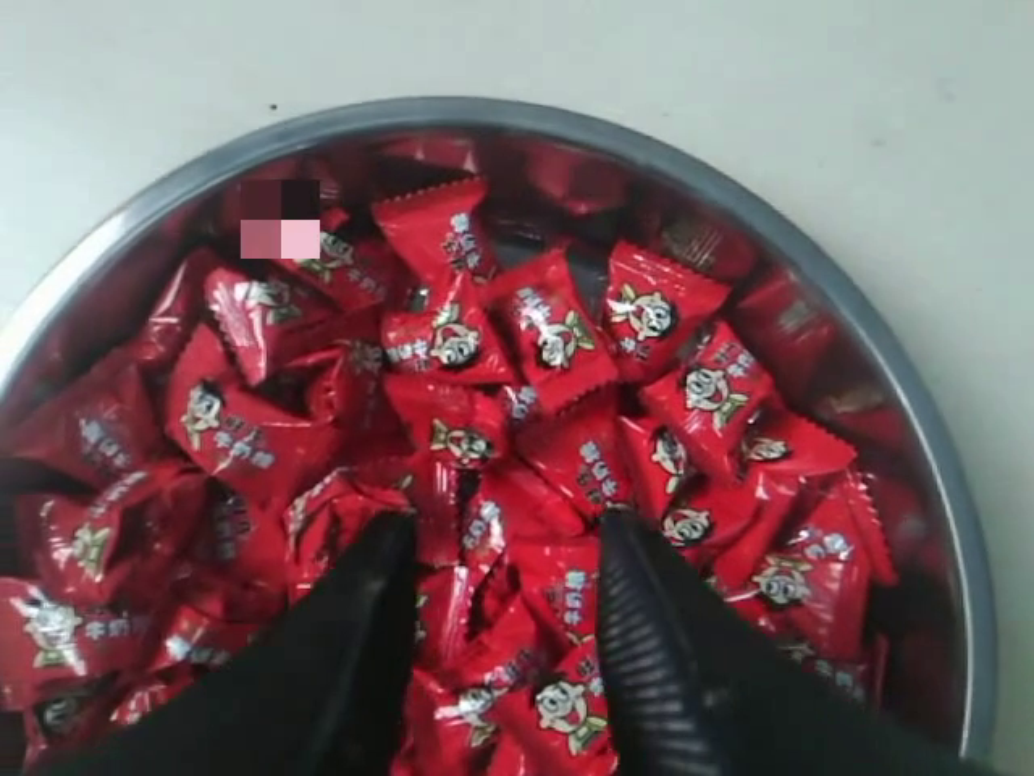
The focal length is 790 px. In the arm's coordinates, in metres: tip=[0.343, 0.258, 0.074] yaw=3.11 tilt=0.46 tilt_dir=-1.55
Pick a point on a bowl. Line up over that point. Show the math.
Bowl: pixel (587, 178)
Where the gripper would land: (512, 515)
Gap right in the picture ≈ 0.017 m
Gap up in the picture ≈ 0.083 m
Picture right, in the arm's axes = (cos(yaw), sin(yaw)) = (cos(3.11), sin(3.11)) = (-1.000, 0.032)
Picture up, in the arm's axes = (-sin(yaw), cos(yaw)) = (-0.032, -1.000)
Move = gap right × picture right + gap up × picture up = 0.017 × (-1.000, 0.032) + 0.083 × (-0.032, -1.000) = (-0.020, -0.082) m
Target = tip + move = (0.343, 0.258) + (-0.020, -0.082) = (0.323, 0.176) m
Distance to move = √((-0.020)² + (-0.082)²) = 0.084 m
Lined up to begin with (within 0.02 m)? 0.084 ≥ 0.02, so no
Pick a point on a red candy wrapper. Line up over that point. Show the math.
Red candy wrapper: pixel (658, 299)
Where the gripper would land: (512, 515)
Gap right in the picture ≈ 0.035 m
Gap up in the picture ≈ 0.053 m
Picture right, in the arm's axes = (cos(yaw), sin(yaw)) = (cos(3.11), sin(3.11)) = (-1.000, 0.032)
Picture up, in the arm's axes = (-sin(yaw), cos(yaw)) = (-0.032, -1.000)
Move = gap right × picture right + gap up × picture up = 0.035 × (-1.000, 0.032) + 0.053 × (-0.032, -1.000) = (-0.037, -0.052) m
Target = tip + move = (0.343, 0.258) + (-0.037, -0.052) = (0.306, 0.206) m
Distance to move = √((-0.037)² + (-0.052)²) = 0.064 m
Lined up to begin with (within 0.02 m)? 0.064 ≥ 0.02, so no
